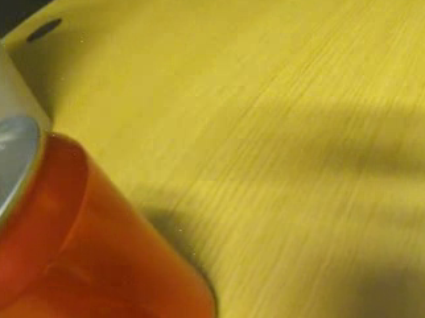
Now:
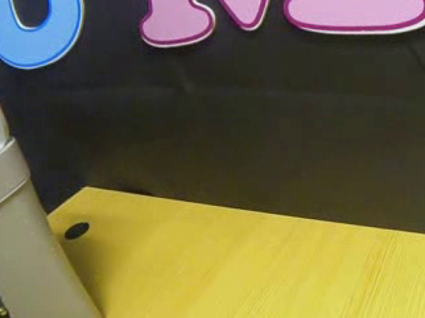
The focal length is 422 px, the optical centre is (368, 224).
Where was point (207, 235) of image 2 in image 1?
[242, 3]
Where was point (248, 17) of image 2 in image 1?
out of view
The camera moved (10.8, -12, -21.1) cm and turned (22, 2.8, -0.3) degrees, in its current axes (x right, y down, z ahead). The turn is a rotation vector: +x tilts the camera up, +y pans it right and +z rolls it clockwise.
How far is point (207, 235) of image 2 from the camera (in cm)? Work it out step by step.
Same point in image 1: (242, 3)
Lens distortion: too large to triangulate
Depth by eye ≈ 62.7 cm
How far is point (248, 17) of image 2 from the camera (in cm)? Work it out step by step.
Same point in image 1: out of view, so can't triangulate
Depth by eye ≈ 40.9 cm
